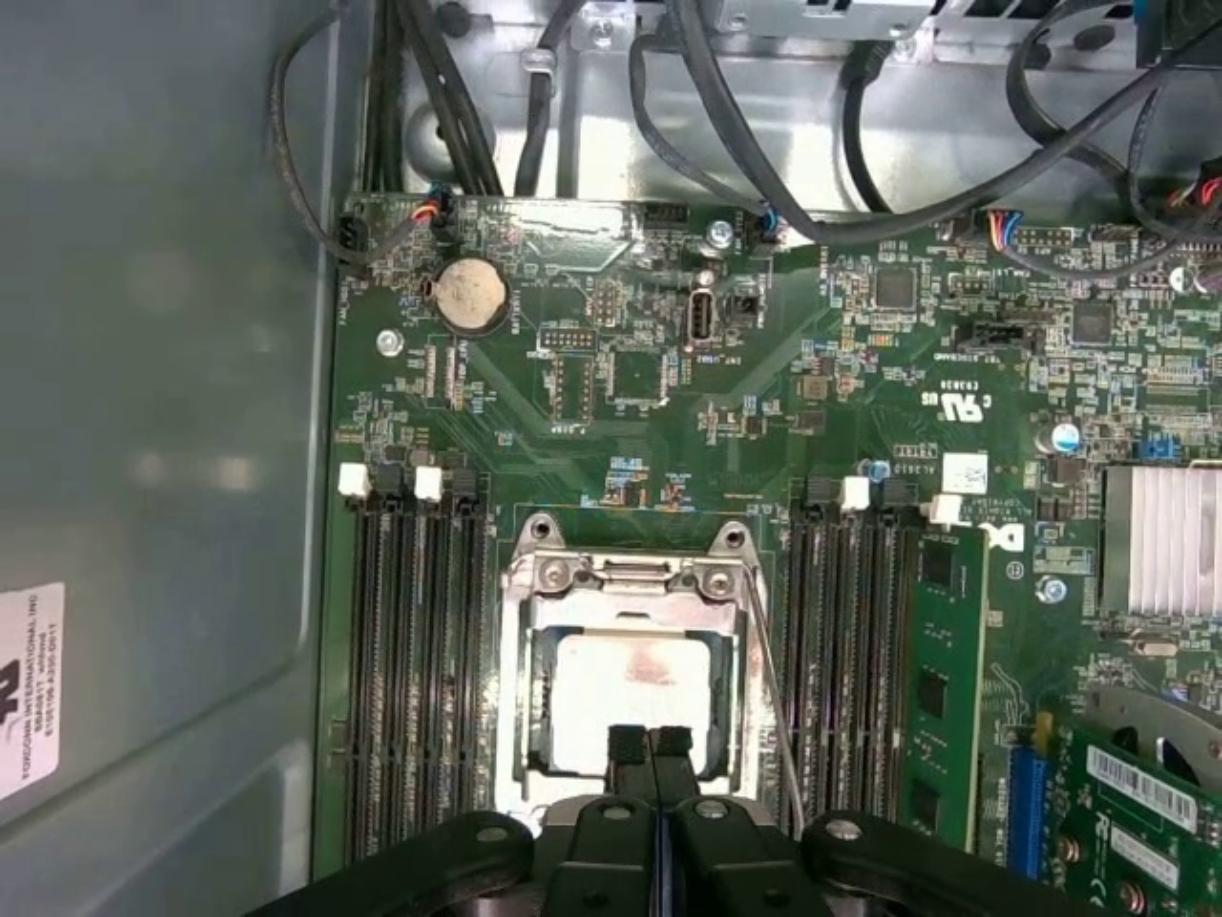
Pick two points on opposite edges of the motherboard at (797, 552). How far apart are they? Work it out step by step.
True size ≈ 24.1 cm
Edge pixels: (328, 531), (1181, 570)
Size in pixels = √((1181 - 328)² + (570 - 531)²) = 854 px
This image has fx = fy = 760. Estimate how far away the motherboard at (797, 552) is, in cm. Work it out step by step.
Distance from the camera = focal length · true size / size in pixels = 760 · 24.1 / 854 = 21.4 cm
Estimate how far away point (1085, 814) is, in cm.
18.9
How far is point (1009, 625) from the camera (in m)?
0.218
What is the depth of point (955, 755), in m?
0.190
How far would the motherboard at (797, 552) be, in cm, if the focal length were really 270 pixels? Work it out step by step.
Distance from the camera = focal length · true size / size in pixels = 270 · 24.1 / 854 = 7.6 cm
